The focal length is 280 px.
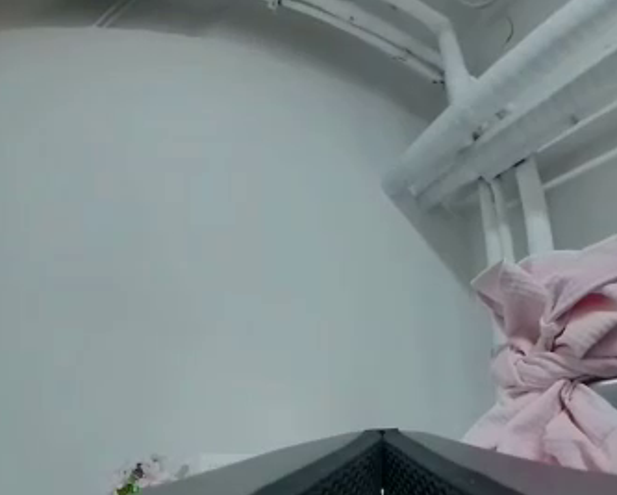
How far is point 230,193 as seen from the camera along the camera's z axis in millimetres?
968

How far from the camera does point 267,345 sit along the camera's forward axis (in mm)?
829

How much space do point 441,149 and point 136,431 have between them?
4.292 ft

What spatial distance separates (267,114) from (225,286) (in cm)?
70.6

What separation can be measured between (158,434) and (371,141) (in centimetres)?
134.4

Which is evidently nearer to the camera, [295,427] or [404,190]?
[295,427]

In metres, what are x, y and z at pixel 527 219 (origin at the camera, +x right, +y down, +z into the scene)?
(0.735, -0.123, 0.778)

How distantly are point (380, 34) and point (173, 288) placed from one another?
1340 mm

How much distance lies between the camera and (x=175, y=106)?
102.0 cm

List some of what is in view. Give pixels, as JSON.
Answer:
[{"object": "cloth", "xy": [584, 345]}]

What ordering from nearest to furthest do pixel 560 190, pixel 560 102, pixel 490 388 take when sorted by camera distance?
pixel 560 102
pixel 560 190
pixel 490 388

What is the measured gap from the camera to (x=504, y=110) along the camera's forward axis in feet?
2.483

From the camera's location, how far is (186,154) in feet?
3.181

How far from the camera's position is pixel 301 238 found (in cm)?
98.8

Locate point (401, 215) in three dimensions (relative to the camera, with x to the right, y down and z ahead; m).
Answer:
(0.391, -0.144, 1.164)

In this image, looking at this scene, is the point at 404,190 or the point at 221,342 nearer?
the point at 221,342

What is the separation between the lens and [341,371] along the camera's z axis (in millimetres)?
861

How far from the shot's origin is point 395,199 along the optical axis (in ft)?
3.897
